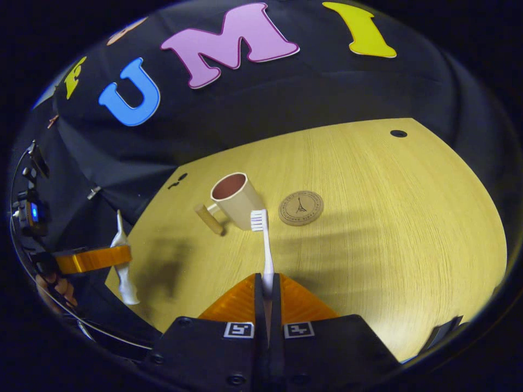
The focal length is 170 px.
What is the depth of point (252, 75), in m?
0.389
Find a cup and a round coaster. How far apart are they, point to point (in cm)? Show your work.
Cup: pixel (236, 199), depth: about 27.7 cm
Round coaster: pixel (301, 206), depth: about 32.4 cm
Difference in the image plane: about 11.7 cm
Depth difference = 32.4 - 27.7 = 4.7 cm
Total distance = sqrt(difference in the image plane^2 + depth difference^2) = sqrt(11.7^2 + 4.7^2) = 12.6 cm
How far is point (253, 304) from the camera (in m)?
0.090
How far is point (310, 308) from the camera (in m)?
0.081
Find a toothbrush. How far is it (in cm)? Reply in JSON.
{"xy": [257, 215], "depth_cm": 18.0}
